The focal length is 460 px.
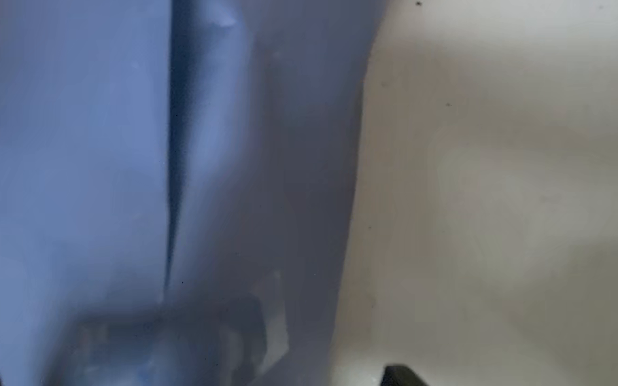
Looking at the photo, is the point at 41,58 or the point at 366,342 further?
the point at 366,342

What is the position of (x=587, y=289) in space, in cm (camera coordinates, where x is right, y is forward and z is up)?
(6.2, 13.5, -2.0)

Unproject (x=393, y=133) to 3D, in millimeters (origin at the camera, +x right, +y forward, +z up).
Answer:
(23, 148, 17)

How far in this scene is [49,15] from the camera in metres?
0.096

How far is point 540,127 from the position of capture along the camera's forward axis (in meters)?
0.137

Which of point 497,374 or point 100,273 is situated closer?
point 100,273

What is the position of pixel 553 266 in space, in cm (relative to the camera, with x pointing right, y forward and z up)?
(5.7, 13.7, -1.5)

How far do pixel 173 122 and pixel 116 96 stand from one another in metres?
0.015

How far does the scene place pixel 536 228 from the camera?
13.8 cm

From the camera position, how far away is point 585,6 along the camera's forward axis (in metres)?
0.134

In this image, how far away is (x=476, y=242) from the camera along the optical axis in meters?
0.142

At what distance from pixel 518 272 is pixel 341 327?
0.160 ft

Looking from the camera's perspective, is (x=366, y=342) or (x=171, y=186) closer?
(x=171, y=186)

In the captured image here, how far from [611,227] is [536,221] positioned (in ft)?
0.047

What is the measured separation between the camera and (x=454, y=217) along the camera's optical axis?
143 mm

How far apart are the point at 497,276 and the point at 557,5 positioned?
68mm

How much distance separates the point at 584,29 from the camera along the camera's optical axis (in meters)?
0.134

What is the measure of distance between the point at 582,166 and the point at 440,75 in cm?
3.9

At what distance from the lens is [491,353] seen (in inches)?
5.54

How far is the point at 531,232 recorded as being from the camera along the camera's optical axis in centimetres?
13.8

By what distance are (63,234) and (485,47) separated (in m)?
0.122
